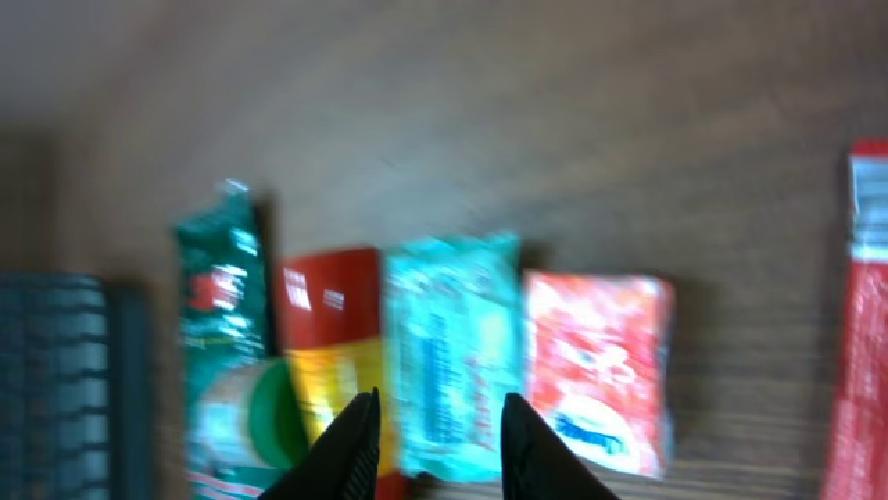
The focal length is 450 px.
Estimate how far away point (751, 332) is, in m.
0.165
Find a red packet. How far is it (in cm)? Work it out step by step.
Location: (597, 314)
Endpoints: (598, 462), (600, 276)
Span in pixels = √((600 − 598)² + (462 − 276)²) = 186 px
True span ≈ 7.2 cm
Distance = focal length × true span / span in pixels = 450 × 7.2 / 186 = 17.4 cm
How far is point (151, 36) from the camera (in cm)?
52.2
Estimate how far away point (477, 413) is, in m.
0.205
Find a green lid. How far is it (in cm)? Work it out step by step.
Location: (279, 438)
Endpoints: (248, 423), (297, 409)
Span in pixels = √((297 − 248)² + (423 − 409)²) = 51 px
True span ≈ 2.7 cm
Distance = focal length × true span / span in pixels = 450 × 2.7 / 51 = 23.8 cm
